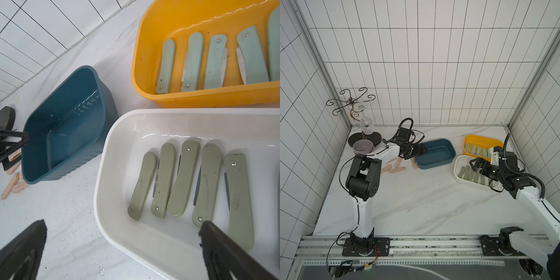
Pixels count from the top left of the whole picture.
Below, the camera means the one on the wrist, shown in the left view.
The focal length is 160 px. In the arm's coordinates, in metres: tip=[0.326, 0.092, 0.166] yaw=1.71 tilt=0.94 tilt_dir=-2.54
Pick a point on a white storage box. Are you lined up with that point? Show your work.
White storage box: at (219, 114)
Where the gripper would land if it went straight down: (178, 214)
Gap right in the image ≈ 0.065 m
Gap up in the image ≈ 0.094 m
Image right, in the arm's axes = (cos(yaw), sin(yaw)) = (cos(1.71), sin(1.71)) = (-0.139, 0.990)
Image up, in the arm's axes = (-sin(yaw), cos(yaw)) = (-0.990, -0.139)
Move = gap right * image right + gap up * image up = 0.065 * (-0.139, 0.990) + 0.094 * (-0.990, -0.139) = (-0.102, 0.051) m
New position = tip + move = (0.326, 0.092) + (-0.102, 0.051) = (0.224, 0.143) m
Distance to move = sqrt((-0.102)^2 + 0.051^2) = 0.114 m
Lined up (within 0.02 m)? 0.114 >= 0.02, so no
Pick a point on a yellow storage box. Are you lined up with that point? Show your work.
Yellow storage box: at (244, 94)
Where the gripper would land if it went straight down: (178, 214)
Gap right in the image ≈ 0.089 m
Gap up in the image ≈ 0.113 m
Image right, in the arm's axes = (cos(yaw), sin(yaw)) = (cos(1.71), sin(1.71)) = (-0.139, 0.990)
Image up, in the arm's axes = (-sin(yaw), cos(yaw)) = (-0.990, -0.139)
Move = gap right * image right + gap up * image up = 0.089 * (-0.139, 0.990) + 0.113 * (-0.990, -0.139) = (-0.124, 0.072) m
New position = tip + move = (0.326, 0.092) + (-0.124, 0.072) = (0.202, 0.164) m
Distance to move = sqrt((-0.124)^2 + 0.072^2) = 0.143 m
Lined up (within 0.02 m)? 0.143 >= 0.02, so no
